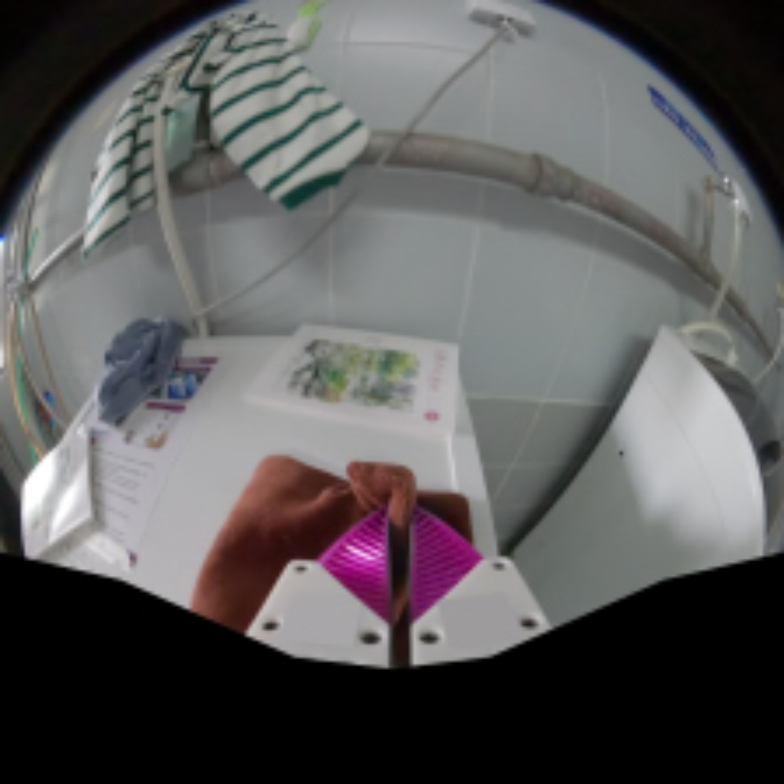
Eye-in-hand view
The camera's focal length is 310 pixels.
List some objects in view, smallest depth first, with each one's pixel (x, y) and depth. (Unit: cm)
1. gray metal pipe: [544, 176], 23.8 cm
2. white illustrated book: [379, 379], 35.9 cm

